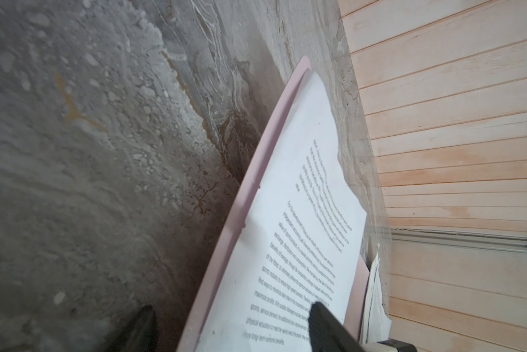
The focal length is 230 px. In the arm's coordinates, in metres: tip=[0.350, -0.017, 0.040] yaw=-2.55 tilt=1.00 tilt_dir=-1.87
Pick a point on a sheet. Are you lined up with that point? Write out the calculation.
Sheet: pixel (292, 261)
Spot straight below the gripper: (214, 312)
Error right in the picture ≈ 0.071 m
Error up in the picture ≈ 0.008 m
Picture right, in the arm's axes = (cos(yaw), sin(yaw)) = (cos(-2.55), sin(-2.55)) = (-0.830, -0.558)
Picture up, in the arm's axes = (-sin(yaw), cos(yaw)) = (0.558, -0.830)
Move = error right × picture right + error up × picture up = 0.071 × (-0.830, -0.558) + 0.008 × (0.558, -0.830) = (-0.054, -0.046) m
Goal = tip + move = (0.350, -0.017) + (-0.054, -0.046) = (0.296, -0.063) m
Distance to move = √((-0.054)² + (-0.046)²) = 0.071 m
Lined up (within 0.02 m)? 0.071 ≥ 0.02, so no
